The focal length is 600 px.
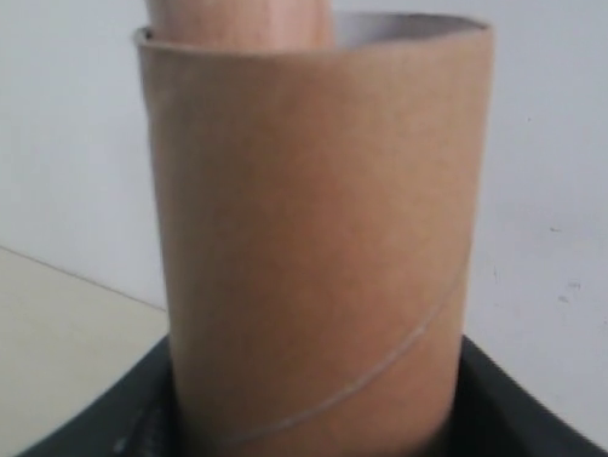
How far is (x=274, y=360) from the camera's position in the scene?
0.068 metres

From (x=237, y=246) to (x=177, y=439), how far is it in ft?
0.170

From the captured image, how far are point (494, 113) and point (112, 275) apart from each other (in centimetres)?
44.9

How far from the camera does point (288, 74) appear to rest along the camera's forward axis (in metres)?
0.055

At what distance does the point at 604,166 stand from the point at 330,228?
0.761 feet

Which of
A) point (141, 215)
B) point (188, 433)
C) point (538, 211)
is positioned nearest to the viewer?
point (188, 433)

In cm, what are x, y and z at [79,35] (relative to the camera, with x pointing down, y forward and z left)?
(-15.2, 47.8, 17.7)

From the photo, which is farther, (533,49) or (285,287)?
(533,49)

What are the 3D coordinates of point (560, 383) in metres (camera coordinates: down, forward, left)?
(0.082, 0.315, -0.135)

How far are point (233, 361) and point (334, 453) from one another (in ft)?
0.057

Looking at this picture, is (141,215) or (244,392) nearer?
(244,392)

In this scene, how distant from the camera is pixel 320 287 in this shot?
0.064 meters

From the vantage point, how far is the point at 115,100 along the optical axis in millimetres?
482

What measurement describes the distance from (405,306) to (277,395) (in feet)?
0.060

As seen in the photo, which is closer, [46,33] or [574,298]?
[574,298]

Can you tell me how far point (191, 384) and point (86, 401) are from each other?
0.416m

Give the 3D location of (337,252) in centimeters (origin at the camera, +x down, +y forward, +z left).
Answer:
(0.3, 6.3, -0.4)

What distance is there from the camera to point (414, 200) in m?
0.064

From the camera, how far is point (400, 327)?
0.069 metres

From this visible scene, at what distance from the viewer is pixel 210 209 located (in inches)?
2.48

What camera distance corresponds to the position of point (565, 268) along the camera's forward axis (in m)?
0.286

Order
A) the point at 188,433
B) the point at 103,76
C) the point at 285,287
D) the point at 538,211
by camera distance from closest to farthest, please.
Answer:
the point at 285,287
the point at 188,433
the point at 538,211
the point at 103,76

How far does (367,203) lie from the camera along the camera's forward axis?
6.1cm
